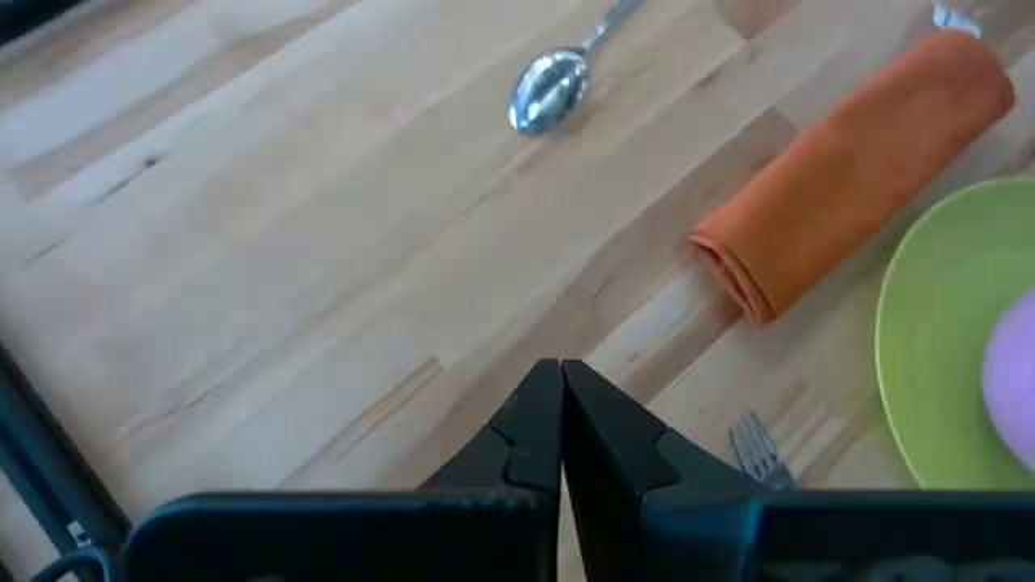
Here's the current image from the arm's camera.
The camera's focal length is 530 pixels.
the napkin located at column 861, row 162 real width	0.073 m.
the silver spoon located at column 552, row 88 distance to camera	0.328 m.
